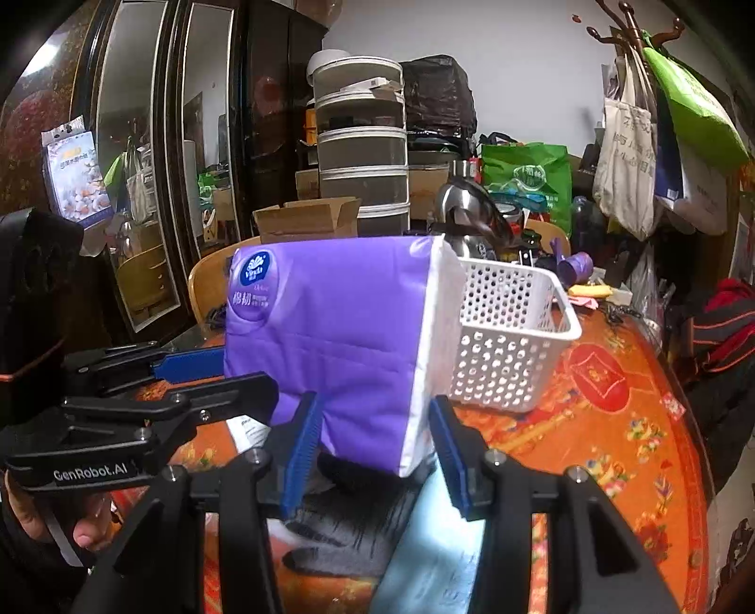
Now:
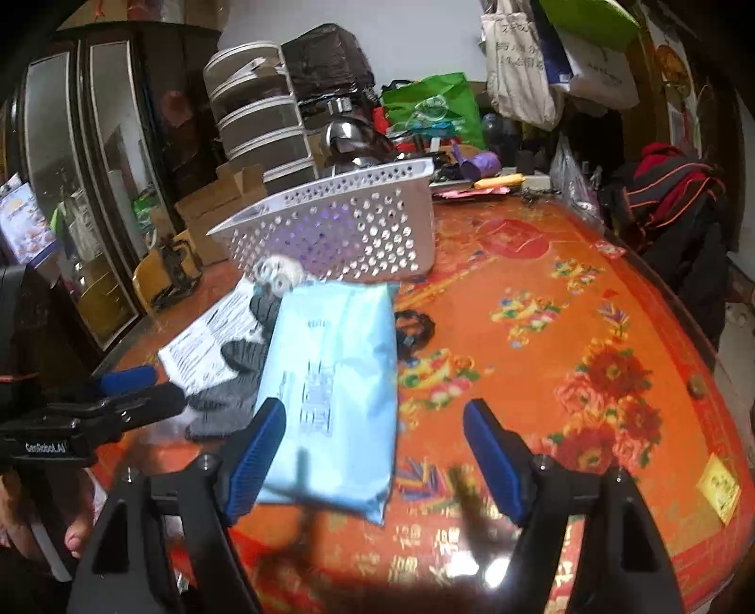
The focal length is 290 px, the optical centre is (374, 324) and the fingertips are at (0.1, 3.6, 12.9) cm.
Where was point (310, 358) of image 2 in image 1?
[464, 548]
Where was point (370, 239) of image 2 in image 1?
[498, 375]
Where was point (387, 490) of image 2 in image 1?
out of view
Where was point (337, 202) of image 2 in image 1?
[484, 336]
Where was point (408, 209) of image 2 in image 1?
[546, 362]
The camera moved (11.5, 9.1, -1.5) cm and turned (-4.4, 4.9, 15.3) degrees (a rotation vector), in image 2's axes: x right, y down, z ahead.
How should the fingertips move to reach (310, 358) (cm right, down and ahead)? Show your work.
Same point in image 1: (464, 548)
Lens distortion: too large to triangulate
Depth ~ 16.7 cm
Right of the camera = (x - centre x) * depth / focal length = (310 - 374) * 16.7 / 290 = -3.7 cm
Down from the camera = (y - centre y) * depth / focal length = (358 - 324) * 16.7 / 290 = 2.0 cm
From the fingertips = (right, down, depth) - fingertips = (-3.7, 2.0, 16.7) - (0.1, 3.6, 12.9) = (-3.8, -1.6, 3.8) cm
Is that point where the fingertips would close? no
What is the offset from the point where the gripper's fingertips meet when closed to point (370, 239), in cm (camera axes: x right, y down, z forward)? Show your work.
Same point in image 1: (498, 375)
Lens distortion: too large to triangulate
Depth ~ 30.6 cm
Right of the camera ~ -0.4 cm
Down from the camera ~ -9.2 cm
From the fingertips = (right, down, depth) - fingertips = (-0.4, -9.2, 30.6) - (0.1, 3.6, 12.9) = (-0.5, -12.8, 17.7) cm
Is that point where the fingertips would close? no
